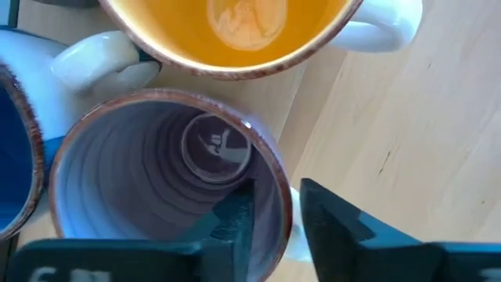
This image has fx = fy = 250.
the move, not forward, that aims the claw at the handle at pixel [380, 30]? [cm]

Slide 3.6 cm to the right and 6.3 cm up.

distance from camera to the handle at pixel [380, 30]? [cm]

The depth is 9.2 cm.

